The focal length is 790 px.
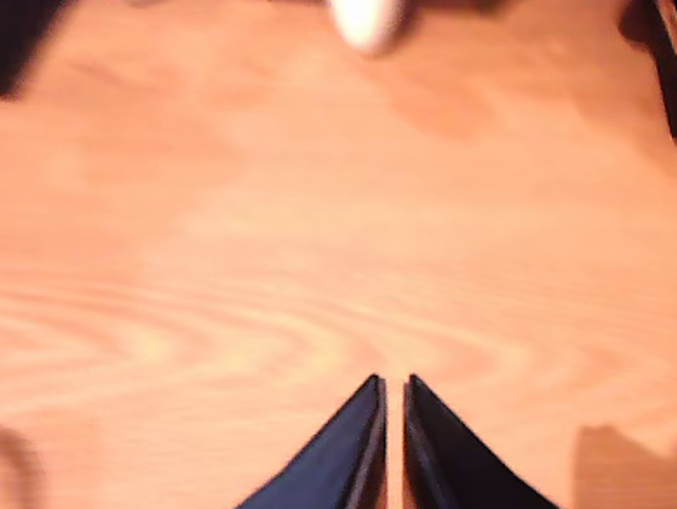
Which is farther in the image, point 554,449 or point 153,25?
point 153,25

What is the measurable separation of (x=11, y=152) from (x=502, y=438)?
0.833 feet

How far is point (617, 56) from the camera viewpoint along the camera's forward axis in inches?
14.42

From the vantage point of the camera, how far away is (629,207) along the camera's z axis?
0.321 metres

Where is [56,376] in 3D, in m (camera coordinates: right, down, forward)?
(-0.106, 0.046, 0.308)

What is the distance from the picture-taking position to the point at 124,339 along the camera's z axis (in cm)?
31.3

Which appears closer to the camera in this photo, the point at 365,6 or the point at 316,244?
the point at 316,244

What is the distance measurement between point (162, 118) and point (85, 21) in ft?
0.279

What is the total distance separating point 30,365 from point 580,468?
0.207 metres

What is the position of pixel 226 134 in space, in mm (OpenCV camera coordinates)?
(-51, -55, 364)

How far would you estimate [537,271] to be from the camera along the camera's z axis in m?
0.309

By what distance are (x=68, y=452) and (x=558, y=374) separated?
0.178 meters

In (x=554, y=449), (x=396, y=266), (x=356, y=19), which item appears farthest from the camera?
(x=356, y=19)

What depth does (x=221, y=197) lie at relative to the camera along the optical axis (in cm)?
34.5

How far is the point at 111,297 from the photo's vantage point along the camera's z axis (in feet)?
1.061

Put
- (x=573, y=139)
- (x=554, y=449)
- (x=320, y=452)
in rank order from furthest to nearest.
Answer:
(x=573, y=139) → (x=554, y=449) → (x=320, y=452)

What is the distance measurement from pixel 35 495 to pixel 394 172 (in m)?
0.185

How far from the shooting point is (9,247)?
1.122ft

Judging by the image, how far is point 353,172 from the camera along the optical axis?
345 millimetres

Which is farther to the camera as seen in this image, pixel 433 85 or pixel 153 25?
pixel 153 25

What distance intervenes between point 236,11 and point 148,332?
184 mm

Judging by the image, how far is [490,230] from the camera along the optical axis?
1.056ft

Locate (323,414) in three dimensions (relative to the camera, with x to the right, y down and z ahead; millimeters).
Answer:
(-5, 58, 288)
